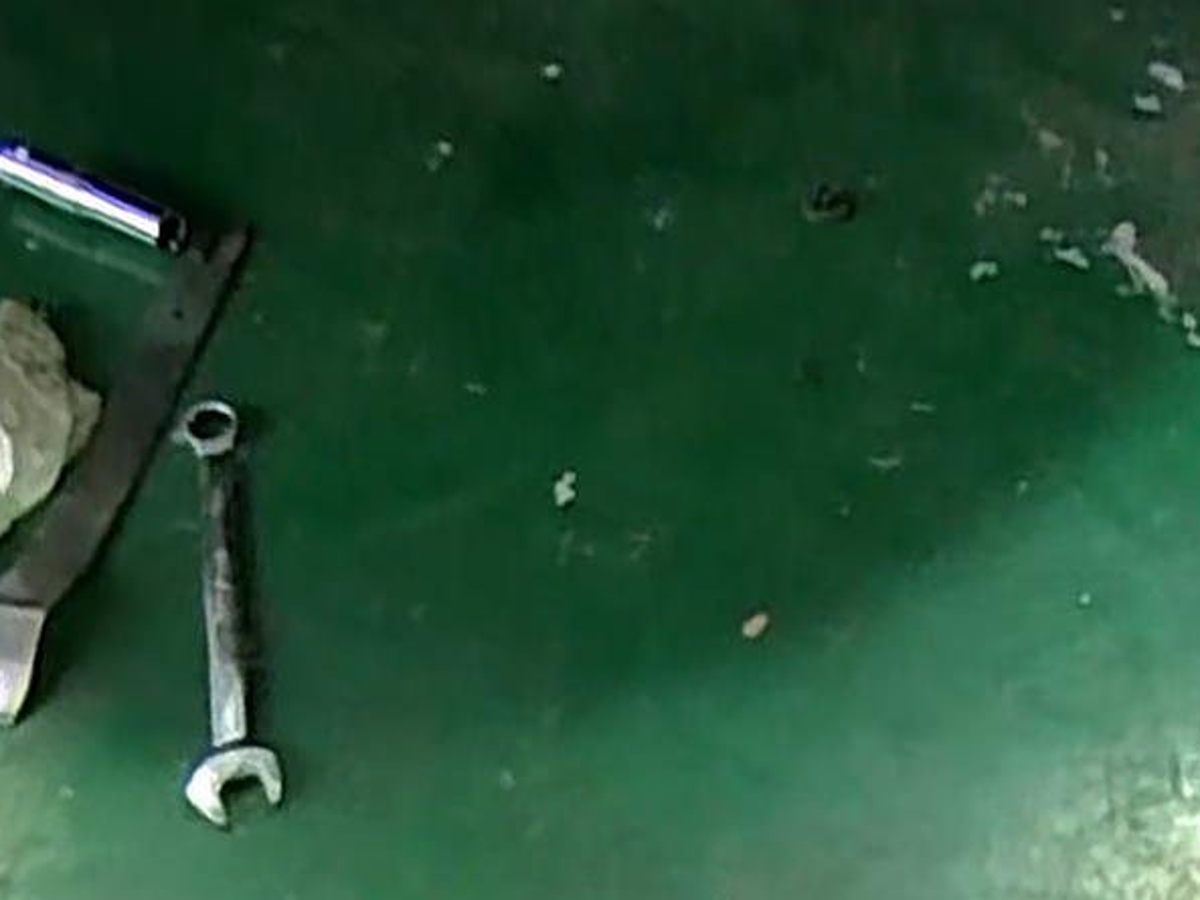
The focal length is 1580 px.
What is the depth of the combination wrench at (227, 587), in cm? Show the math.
Opposite edges: (221, 400), (229, 825)
Physical size parallel to the image plane ≈ 13.6 cm
Size in the image = √((229 - 221)² + (825 - 400)²) = 425 px
Distance = focal length × physical size / size in the image = 1580 × 13.6 / 425 = 50.6 cm
